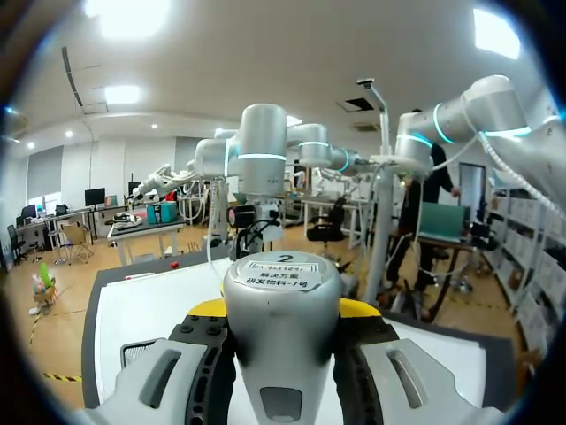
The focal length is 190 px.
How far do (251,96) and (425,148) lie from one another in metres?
3.200

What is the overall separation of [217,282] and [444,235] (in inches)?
56.54

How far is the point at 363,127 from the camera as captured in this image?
3.899 meters

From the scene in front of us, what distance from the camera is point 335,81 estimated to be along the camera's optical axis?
2.112 m

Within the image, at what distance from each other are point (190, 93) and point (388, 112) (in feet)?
11.870

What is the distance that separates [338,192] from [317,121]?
1786 millimetres

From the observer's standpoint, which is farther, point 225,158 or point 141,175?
point 141,175

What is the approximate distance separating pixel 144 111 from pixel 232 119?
6.770 feet

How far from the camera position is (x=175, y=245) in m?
1.404

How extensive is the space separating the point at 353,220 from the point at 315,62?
251.7cm

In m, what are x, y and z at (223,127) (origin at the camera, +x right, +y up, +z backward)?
(-1.609, 2.302, -4.079)

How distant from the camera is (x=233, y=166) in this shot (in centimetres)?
41.0

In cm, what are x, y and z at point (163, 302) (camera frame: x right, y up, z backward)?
(-33.1, -22.1, -38.2)

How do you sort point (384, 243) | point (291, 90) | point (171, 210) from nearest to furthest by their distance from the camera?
1. point (384, 243)
2. point (171, 210)
3. point (291, 90)

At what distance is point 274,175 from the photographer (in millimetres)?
355

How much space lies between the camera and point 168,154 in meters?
4.067

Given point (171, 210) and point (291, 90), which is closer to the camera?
point (171, 210)

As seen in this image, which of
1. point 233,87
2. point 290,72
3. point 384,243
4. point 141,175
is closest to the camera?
point 384,243

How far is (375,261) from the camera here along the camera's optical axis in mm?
1046

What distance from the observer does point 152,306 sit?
35.0cm

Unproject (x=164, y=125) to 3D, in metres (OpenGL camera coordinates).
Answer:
(-2.836, 2.156, -3.205)

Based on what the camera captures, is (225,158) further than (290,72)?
No

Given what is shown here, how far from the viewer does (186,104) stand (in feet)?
8.696
